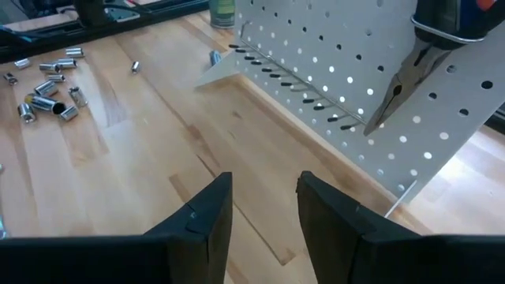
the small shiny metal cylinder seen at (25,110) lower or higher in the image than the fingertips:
higher
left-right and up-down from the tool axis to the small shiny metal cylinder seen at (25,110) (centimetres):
left 33 / down 3
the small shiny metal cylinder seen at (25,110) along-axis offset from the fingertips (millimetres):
258
